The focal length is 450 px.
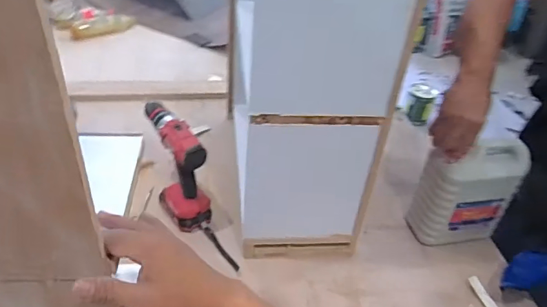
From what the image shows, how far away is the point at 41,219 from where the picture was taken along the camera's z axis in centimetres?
38.6

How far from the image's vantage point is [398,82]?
2.162 feet

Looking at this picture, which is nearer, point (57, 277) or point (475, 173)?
point (57, 277)

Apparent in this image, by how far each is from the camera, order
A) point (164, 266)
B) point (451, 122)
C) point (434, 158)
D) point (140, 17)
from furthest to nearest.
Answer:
1. point (140, 17)
2. point (434, 158)
3. point (451, 122)
4. point (164, 266)

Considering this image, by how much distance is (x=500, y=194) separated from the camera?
0.87 meters

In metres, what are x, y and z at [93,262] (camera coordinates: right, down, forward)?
(-0.167, 0.101, 0.413)

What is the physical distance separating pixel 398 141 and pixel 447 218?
413 mm

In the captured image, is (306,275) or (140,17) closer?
(306,275)

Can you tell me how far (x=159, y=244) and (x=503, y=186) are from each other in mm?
709

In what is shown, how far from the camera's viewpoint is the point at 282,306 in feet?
2.71

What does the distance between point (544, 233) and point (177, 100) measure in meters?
0.93

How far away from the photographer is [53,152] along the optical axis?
34.0 centimetres

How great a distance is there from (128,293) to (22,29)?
234 mm

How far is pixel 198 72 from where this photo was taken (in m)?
1.35

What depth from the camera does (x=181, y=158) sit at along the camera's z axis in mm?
810

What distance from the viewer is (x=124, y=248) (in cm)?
42.3

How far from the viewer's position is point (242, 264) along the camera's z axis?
86.9 cm

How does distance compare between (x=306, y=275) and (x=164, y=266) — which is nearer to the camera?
(x=164, y=266)

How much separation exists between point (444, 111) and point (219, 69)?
2.570 ft

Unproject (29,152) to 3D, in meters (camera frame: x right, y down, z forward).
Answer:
(-0.186, -0.001, 0.340)

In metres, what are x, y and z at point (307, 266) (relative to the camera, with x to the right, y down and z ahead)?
(0.066, 0.218, 0.858)

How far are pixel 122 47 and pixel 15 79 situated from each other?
114.9 cm

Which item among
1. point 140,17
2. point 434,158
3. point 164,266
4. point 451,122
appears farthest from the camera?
point 140,17
